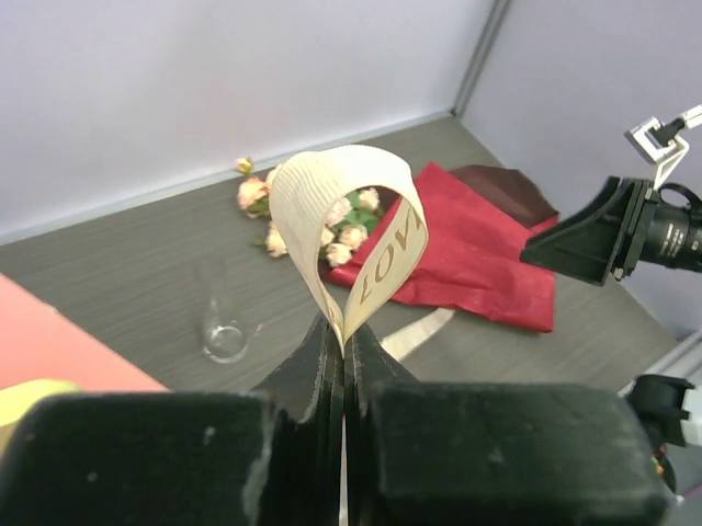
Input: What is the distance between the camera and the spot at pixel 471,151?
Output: Roughly 101.7cm.
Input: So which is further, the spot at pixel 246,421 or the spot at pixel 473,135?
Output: The spot at pixel 473,135.
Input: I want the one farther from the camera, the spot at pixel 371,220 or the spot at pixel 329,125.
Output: The spot at pixel 329,125.
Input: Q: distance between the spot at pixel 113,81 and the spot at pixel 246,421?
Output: Roughly 75.4cm.
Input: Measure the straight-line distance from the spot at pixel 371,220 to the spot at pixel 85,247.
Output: Roughly 49.3cm.
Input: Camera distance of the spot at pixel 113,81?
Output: Roughly 63.6cm.
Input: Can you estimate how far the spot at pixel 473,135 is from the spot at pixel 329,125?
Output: Roughly 36.6cm.
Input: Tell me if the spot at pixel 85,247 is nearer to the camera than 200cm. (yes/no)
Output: Yes.
